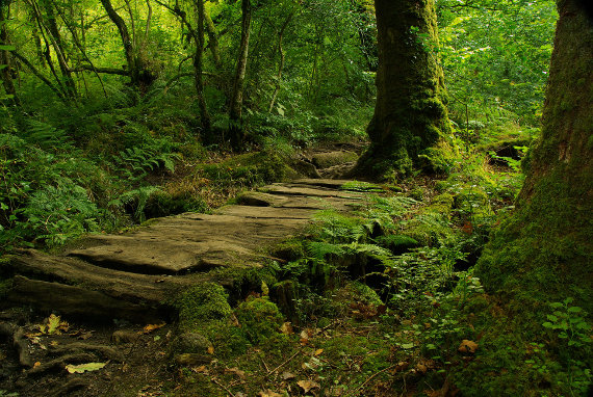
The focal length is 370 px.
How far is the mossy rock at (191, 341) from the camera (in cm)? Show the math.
Endpoints: (171, 344), (212, 344)
True span ≈ 25.8 cm
Apparent span = 212 − 171 = 41 px
Distance = focal length × true span / apparent span = 370 × 25.8 / 41 = 232.8 cm
